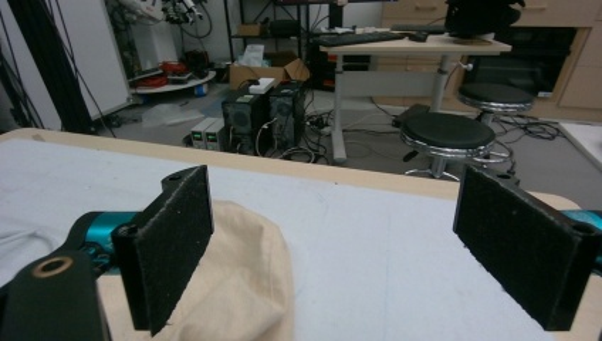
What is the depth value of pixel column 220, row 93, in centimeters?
296.2 centimeters.

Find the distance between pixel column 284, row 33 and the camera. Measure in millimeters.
2899 millimeters.

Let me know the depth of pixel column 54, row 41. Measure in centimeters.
118.5 centimeters.

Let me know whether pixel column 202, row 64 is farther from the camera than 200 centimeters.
Yes.

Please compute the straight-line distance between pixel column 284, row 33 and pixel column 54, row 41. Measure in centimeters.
204.9 centimeters.

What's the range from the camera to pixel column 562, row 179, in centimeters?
166.1 centimeters.

